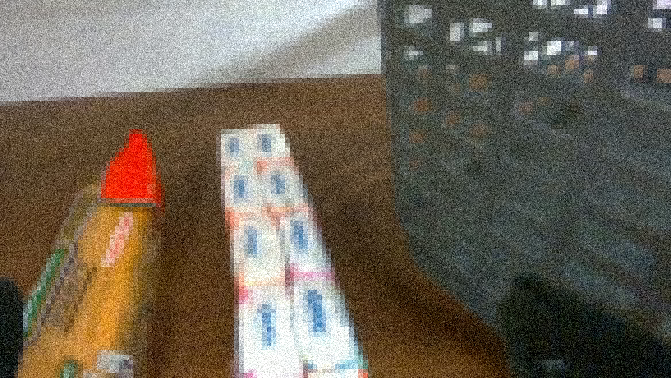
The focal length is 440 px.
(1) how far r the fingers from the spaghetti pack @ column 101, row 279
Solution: Approximately 229 mm.
